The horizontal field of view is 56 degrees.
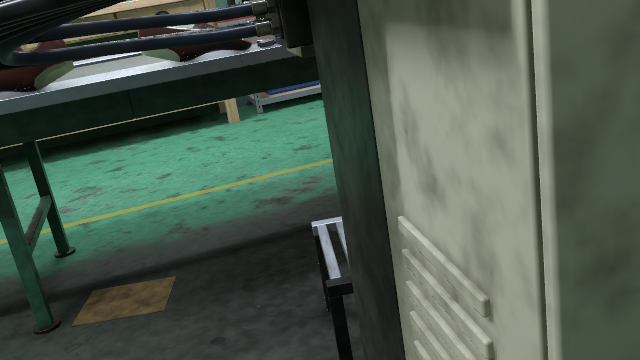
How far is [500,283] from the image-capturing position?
45.8 centimetres

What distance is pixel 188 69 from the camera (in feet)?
5.17

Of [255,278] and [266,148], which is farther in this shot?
[266,148]

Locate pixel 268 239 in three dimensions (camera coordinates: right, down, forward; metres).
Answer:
(-0.185, 0.214, 2.186)

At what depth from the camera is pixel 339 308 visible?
1.27 meters

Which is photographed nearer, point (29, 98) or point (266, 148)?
point (29, 98)

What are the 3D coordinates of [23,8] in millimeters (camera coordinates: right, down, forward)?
(-262, -151, 536)

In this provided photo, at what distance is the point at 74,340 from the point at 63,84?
2.362 feet

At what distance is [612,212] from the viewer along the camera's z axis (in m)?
0.38

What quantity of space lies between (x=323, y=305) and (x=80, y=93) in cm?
84.7

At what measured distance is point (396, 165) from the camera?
0.65 meters

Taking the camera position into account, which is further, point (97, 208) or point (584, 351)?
point (97, 208)

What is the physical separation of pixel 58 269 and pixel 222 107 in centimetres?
254.5

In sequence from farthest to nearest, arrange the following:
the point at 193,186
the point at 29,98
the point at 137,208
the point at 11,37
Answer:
the point at 193,186 → the point at 137,208 → the point at 29,98 → the point at 11,37

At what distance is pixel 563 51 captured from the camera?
33.9cm

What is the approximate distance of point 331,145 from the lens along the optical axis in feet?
3.21

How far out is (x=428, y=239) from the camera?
0.60 meters

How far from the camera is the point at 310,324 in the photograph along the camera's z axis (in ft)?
5.27

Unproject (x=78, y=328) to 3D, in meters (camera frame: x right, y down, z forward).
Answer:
(-0.711, 0.437, 1.787)

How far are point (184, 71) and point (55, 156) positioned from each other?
9.561ft

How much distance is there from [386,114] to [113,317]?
1.43m

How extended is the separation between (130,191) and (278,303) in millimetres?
1570

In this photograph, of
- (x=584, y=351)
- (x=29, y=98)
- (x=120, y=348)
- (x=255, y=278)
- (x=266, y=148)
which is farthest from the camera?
(x=266, y=148)
